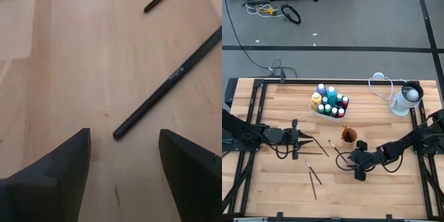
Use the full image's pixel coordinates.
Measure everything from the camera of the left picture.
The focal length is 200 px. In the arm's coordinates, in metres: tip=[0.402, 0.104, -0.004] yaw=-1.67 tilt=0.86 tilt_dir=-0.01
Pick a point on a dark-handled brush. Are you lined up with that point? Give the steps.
Dark-handled brush: at (179, 68)
Spot straight below the gripper: (128, 148)
Offset right in the picture ≈ 0.034 m
Offset up in the picture ≈ 0.050 m
Picture right, in the arm's axes = (cos(yaw), sin(yaw)) = (cos(-1.67), sin(-1.67)) = (-0.099, -0.995)
Picture up, in the arm's axes = (-sin(yaw), cos(yaw)) = (0.995, -0.099)
Move = offset right · picture right + offset up · picture up = 0.034 · (-0.099, -0.995) + 0.050 · (0.995, -0.099) = (0.046, -0.039) m
New position = tip + move = (0.402, 0.104) + (0.046, -0.039) = (0.448, 0.065) m
Length of the move = √(0.046² + (-0.039)²) = 0.060 m
Lined up (within 0.02 m)? 0.060 ≥ 0.02, so no
